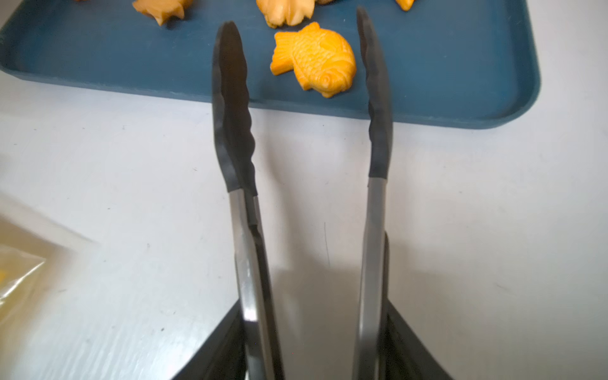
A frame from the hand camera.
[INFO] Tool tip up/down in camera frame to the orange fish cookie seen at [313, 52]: up
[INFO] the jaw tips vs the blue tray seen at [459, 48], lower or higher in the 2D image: lower
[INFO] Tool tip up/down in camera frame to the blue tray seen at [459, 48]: up
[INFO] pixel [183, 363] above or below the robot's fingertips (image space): below
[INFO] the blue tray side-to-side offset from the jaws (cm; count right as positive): 11
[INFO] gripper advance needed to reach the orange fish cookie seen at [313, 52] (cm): 9
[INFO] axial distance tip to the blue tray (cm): 12
